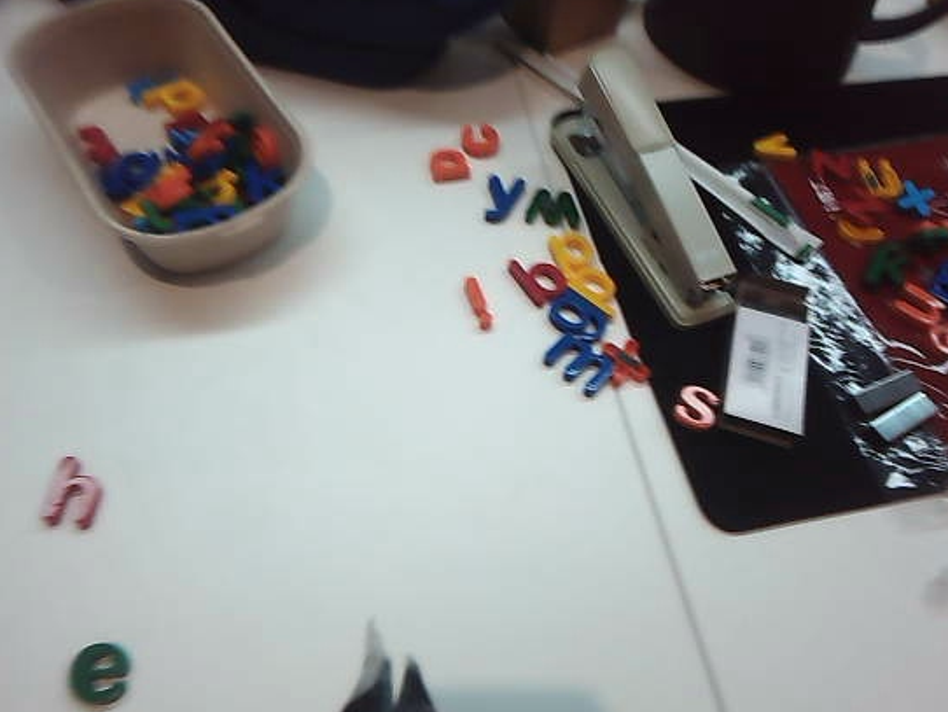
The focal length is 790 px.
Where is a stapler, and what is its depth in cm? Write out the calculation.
Location: (616, 144)
Edge pixels: (583, 79), (699, 322)
Size in pixels = sqrt((699 - 583)^2 + (322 - 79)^2) = 269 px
True size: about 15.2 cm
Distance = focal length * true size / size in pixels = 790 * 15.2 / 269 = 44.6 cm
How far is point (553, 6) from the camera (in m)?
0.51
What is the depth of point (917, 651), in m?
0.35
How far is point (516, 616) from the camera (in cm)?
34.6
